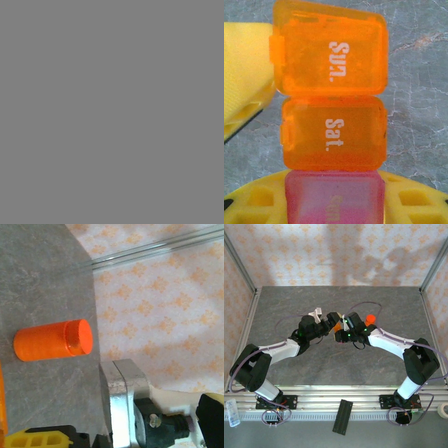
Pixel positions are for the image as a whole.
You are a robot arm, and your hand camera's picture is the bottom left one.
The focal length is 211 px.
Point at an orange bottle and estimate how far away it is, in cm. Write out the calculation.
Pixel: (52, 340)
Endpoints: (13, 347), (92, 335)
Size in the image = √((92 - 13)² + (347 - 335)²) = 80 px
Physical size ≈ 11.9 cm
Distance from the camera = focal length × physical size / size in the image = 211 × 11.9 / 80 = 31.4 cm
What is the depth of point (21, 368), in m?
0.32
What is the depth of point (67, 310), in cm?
50.7
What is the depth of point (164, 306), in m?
0.70
